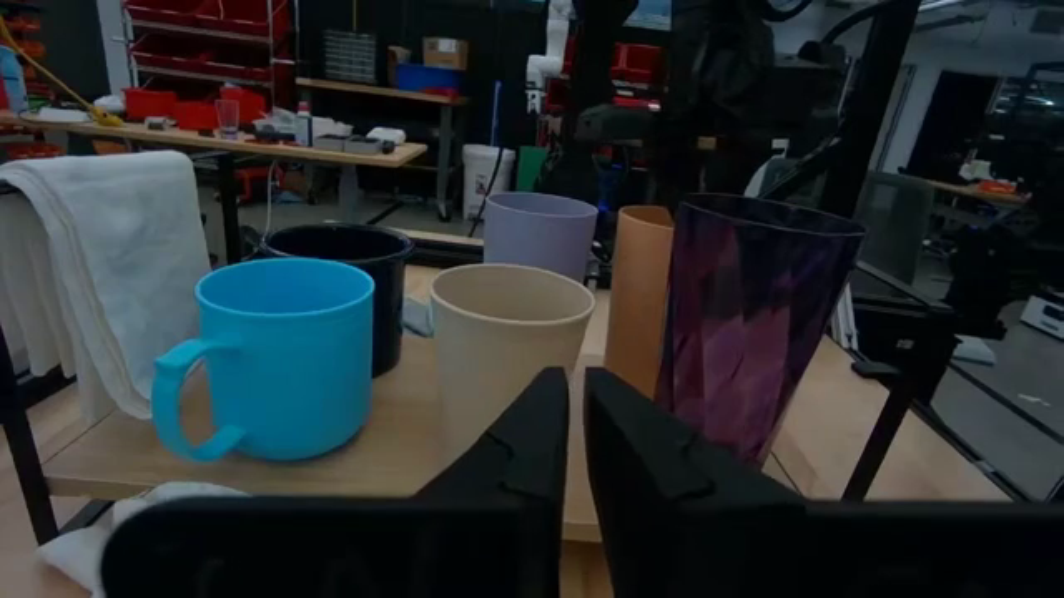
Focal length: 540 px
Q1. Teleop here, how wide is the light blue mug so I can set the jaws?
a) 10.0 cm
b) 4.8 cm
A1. a

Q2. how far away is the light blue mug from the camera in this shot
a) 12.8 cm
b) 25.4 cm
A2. b

